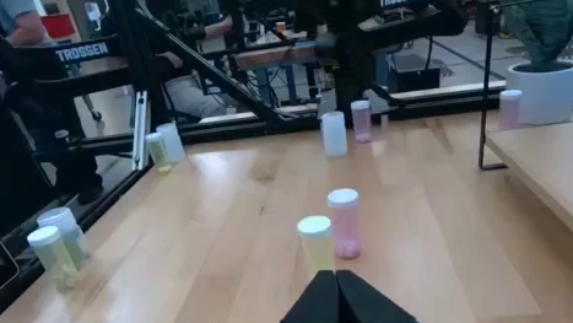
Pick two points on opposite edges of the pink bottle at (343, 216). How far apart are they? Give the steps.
Physical size: about 6.5 cm
Opposite edges: (342, 189), (347, 258)
Size in pixels = sqrt((347 - 342)^2 + (258 - 189)^2) = 69 px
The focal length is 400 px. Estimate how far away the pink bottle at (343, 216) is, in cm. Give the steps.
Distance = focal length * physical size / size in pixels = 400 * 6.5 / 69 = 37.7 cm
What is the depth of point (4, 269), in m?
0.398
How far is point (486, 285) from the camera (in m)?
0.311
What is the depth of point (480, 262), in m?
0.336
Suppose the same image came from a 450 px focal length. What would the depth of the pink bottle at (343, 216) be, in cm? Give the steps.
Distance = focal length * physical size / size in pixels = 450 * 6.5 / 69 = 42.4 cm
